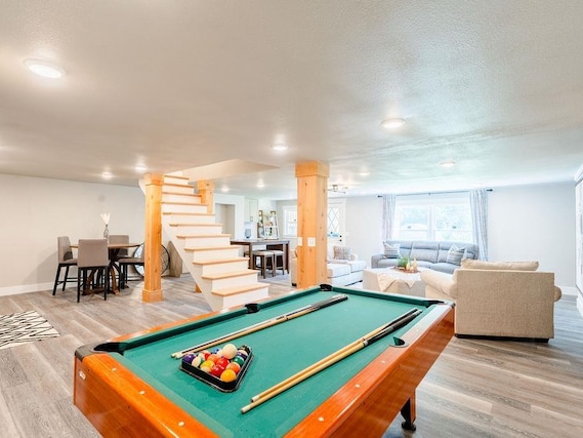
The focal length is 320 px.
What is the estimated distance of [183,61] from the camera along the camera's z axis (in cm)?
159

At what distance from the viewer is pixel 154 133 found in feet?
9.54

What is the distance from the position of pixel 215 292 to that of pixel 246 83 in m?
2.71

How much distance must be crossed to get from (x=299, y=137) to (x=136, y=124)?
1.44 metres

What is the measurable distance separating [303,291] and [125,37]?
6.79 feet

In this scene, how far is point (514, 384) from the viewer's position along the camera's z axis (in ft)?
8.70

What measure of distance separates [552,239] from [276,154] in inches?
246

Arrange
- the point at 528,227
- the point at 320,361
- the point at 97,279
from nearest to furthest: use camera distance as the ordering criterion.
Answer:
the point at 320,361
the point at 97,279
the point at 528,227

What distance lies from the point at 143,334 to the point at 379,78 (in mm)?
1826

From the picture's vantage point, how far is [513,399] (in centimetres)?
242

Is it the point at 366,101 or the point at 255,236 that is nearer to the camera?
the point at 366,101

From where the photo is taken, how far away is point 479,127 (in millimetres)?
2724

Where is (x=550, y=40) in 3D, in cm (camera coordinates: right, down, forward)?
(113, -78, 142)

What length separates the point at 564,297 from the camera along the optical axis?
234 inches

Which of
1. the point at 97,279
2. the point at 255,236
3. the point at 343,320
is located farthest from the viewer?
the point at 255,236

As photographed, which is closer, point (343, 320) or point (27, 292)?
point (343, 320)

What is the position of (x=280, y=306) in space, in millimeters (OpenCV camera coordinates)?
(-84, 628, 2268)

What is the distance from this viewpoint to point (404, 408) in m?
2.08

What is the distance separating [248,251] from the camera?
25.3 ft

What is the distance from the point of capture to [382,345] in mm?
1523

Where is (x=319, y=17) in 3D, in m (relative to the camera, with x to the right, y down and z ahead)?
(0.11, -0.80, 1.25)

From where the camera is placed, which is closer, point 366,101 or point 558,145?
point 366,101

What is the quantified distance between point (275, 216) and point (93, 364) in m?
10.2
